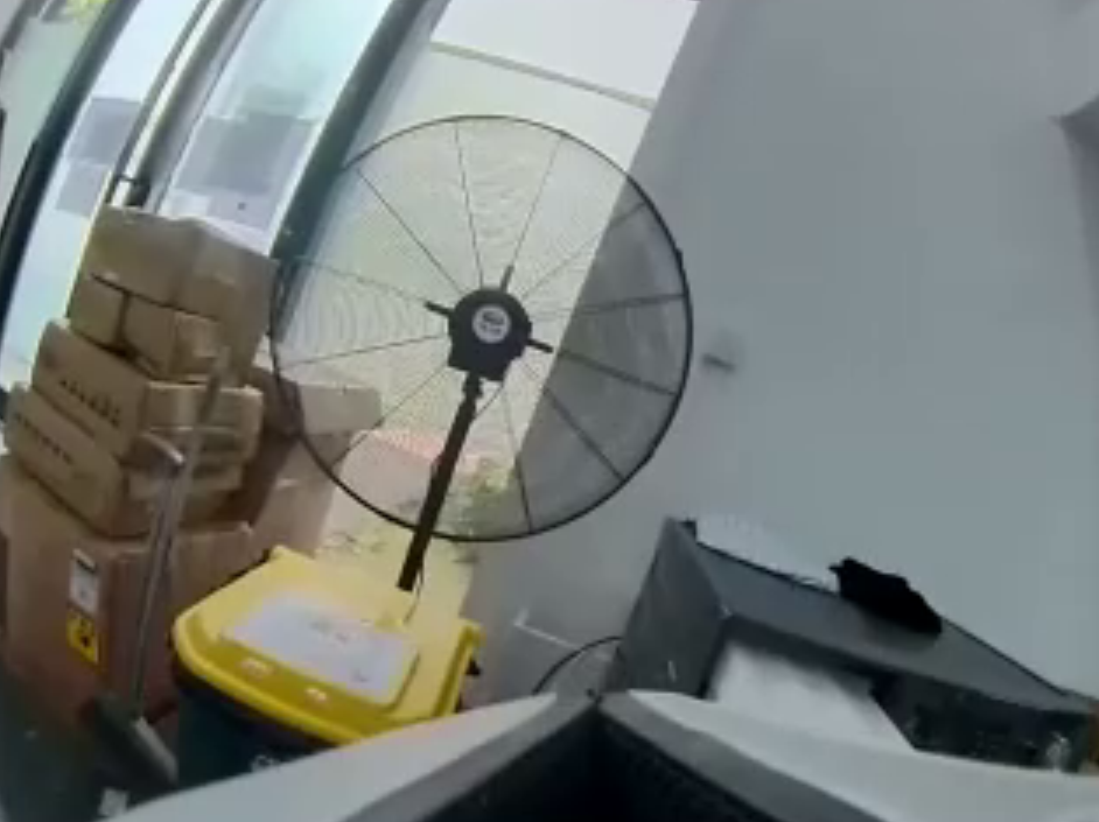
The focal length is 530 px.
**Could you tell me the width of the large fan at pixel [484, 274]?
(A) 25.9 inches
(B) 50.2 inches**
A

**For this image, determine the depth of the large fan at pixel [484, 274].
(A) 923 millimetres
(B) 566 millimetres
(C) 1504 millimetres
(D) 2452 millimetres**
A

